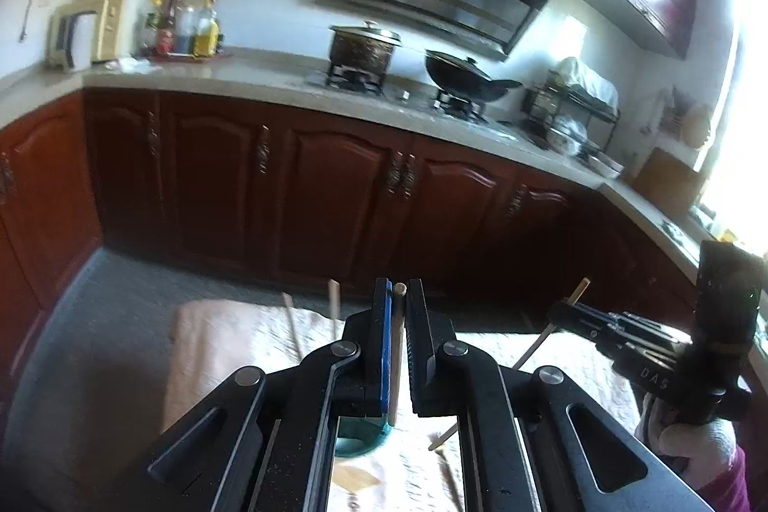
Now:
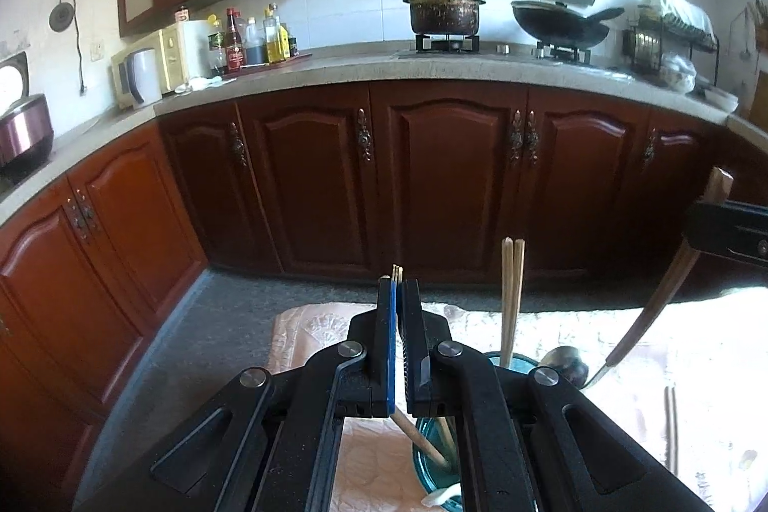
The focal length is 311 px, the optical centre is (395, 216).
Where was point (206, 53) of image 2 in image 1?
[140, 30]
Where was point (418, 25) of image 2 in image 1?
[335, 56]
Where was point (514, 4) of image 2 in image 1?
[427, 52]
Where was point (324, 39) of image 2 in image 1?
[249, 41]
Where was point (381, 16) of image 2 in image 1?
[305, 32]
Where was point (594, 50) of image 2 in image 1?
[491, 104]
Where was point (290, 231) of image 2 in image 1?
[183, 223]
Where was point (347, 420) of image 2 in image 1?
hidden
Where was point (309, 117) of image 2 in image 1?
[219, 124]
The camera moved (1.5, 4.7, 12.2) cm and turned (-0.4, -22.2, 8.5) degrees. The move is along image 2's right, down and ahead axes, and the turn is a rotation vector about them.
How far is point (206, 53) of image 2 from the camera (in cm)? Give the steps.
In image 1: (140, 30)
Lens distortion: too large to triangulate
Depth ≈ 98.2 cm
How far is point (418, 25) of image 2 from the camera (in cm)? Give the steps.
In image 1: (335, 56)
Lens distortion: too large to triangulate
Depth ≈ 81.1 cm
